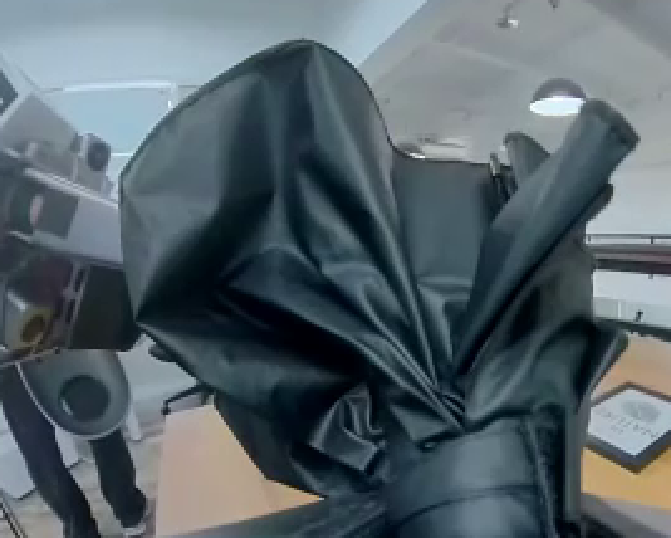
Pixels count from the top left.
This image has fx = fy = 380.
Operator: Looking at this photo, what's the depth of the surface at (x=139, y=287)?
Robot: 12 cm
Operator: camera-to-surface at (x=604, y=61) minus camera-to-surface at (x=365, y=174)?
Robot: 364 cm
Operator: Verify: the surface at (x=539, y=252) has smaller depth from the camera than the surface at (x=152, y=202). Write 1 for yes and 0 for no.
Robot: 1
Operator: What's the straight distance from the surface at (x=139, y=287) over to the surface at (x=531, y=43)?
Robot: 503 cm
